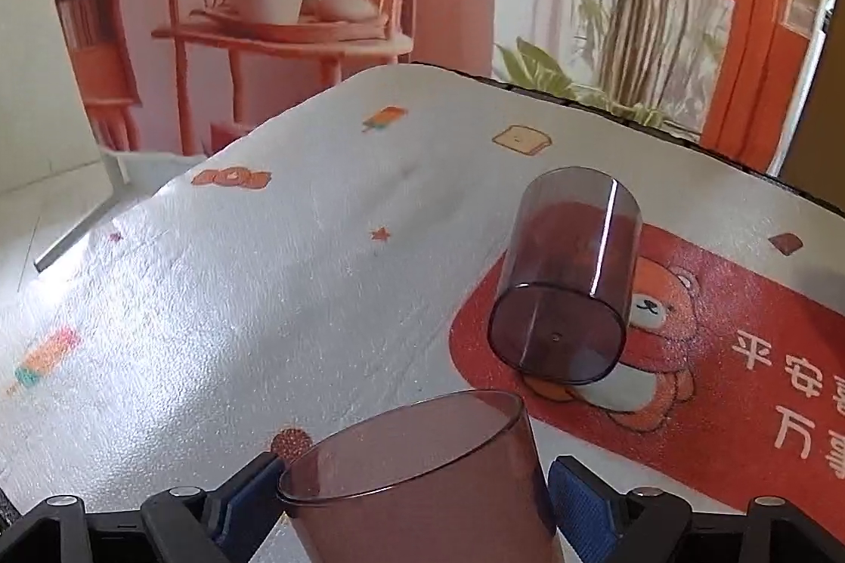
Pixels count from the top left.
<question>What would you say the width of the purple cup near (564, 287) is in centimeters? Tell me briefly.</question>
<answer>Probably around 5.9cm.</answer>
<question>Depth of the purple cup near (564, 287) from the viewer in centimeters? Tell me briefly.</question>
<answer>Roughly 22.6cm.</answer>
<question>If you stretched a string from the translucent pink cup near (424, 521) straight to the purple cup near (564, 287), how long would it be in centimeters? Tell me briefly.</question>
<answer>That's roughly 14.1cm.</answer>
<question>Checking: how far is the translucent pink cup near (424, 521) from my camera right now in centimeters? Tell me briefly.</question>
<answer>Around 11.1cm.</answer>
